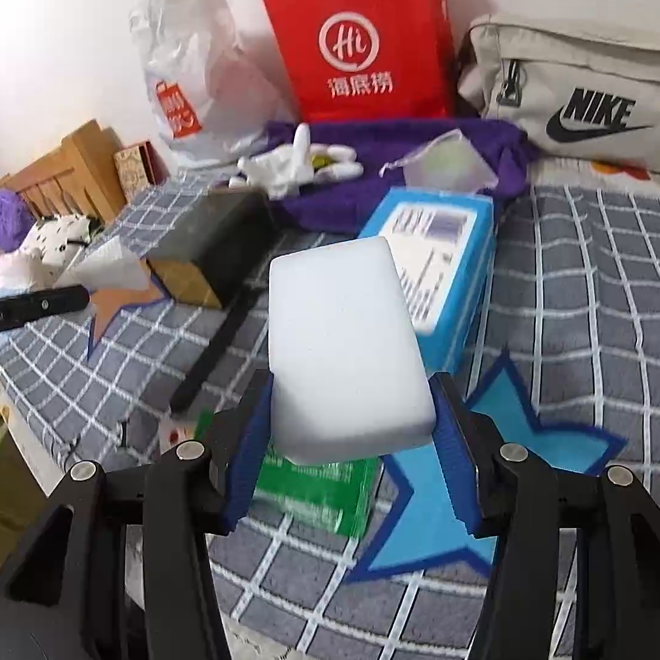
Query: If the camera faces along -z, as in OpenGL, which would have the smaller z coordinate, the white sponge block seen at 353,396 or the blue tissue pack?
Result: the blue tissue pack
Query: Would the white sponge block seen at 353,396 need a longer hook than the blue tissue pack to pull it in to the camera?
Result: no
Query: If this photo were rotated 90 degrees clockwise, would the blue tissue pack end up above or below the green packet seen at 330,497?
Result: below
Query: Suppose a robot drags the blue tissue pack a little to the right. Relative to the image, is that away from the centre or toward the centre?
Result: away from the centre
